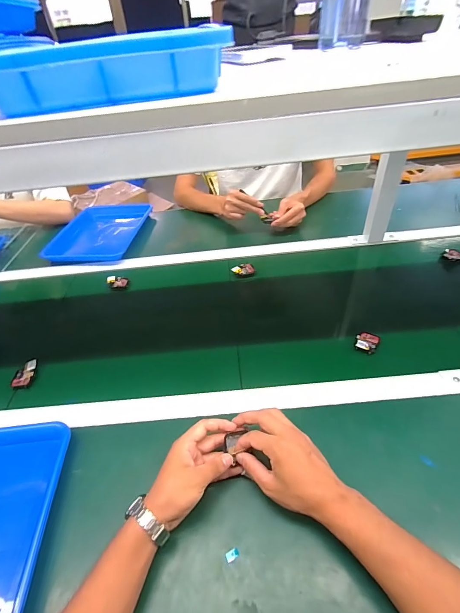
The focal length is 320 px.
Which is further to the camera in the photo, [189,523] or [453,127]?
[189,523]

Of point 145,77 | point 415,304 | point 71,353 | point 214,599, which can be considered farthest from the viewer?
point 71,353

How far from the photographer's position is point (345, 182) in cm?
192.1

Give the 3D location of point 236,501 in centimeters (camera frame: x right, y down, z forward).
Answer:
(0.7, 25.3, 41.4)

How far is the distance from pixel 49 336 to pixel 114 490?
150.4 cm

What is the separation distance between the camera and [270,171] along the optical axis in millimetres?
1034

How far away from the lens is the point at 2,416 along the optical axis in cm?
58.6

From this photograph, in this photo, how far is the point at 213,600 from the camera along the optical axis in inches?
13.53

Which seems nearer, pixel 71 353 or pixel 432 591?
pixel 432 591

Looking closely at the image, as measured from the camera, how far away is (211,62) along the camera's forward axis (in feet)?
0.882

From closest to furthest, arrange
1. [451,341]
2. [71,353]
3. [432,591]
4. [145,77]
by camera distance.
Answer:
[145,77] → [432,591] → [451,341] → [71,353]

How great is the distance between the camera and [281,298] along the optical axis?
1.203 m

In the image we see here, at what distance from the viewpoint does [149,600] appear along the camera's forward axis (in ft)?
1.142

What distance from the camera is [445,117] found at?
276 mm

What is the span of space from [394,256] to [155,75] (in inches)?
28.79

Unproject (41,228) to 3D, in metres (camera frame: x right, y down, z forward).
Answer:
(-0.620, -0.257, 1.023)

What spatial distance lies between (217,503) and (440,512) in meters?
0.275

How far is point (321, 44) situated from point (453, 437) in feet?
1.933

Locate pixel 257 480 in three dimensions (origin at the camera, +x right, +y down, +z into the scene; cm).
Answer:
(3.2, 20.7, 38.1)

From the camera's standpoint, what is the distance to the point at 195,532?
0.392m

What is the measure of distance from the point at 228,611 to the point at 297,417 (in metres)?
0.245

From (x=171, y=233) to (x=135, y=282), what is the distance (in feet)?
0.924

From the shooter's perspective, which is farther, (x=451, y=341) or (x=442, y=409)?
(x=451, y=341)
